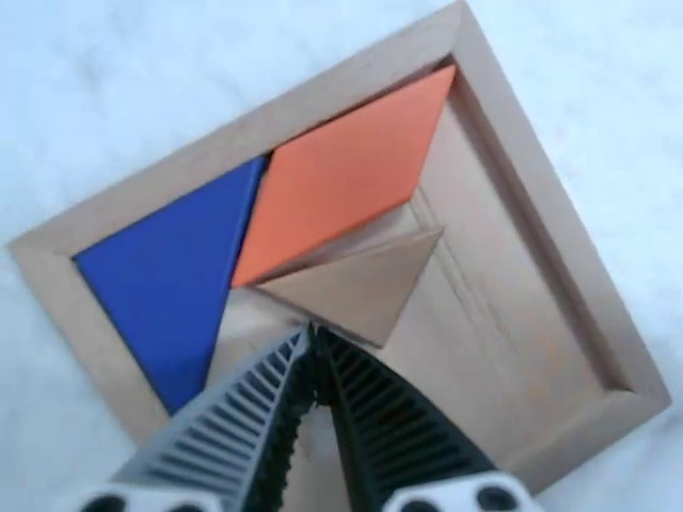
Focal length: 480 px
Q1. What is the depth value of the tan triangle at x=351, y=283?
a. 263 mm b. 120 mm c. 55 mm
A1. b

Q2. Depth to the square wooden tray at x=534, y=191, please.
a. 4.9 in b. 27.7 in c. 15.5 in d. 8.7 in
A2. a

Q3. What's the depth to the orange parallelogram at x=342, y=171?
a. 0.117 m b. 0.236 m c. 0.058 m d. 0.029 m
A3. a

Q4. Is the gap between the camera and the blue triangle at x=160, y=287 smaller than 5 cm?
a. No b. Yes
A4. a

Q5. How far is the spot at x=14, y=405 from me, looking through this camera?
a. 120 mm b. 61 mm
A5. a

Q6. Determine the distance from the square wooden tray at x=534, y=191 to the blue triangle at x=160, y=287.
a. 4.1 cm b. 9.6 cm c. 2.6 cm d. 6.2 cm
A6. b

